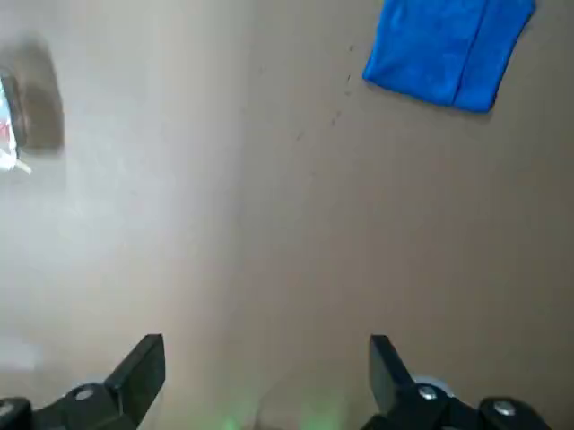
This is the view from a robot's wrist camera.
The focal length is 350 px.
* **depth to the surface at (330, 131):** 47.9 cm
* **the silver foil pan at (8, 124) camera depth:** 46.0 cm
* **the surface at (313, 276) depth value:** 54.6 cm
* **the surface at (326, 73) range from camera:** 45.7 cm
* **depth to the surface at (237, 153):** 49.5 cm
* **the surface at (426, 262) camera range:** 52.9 cm
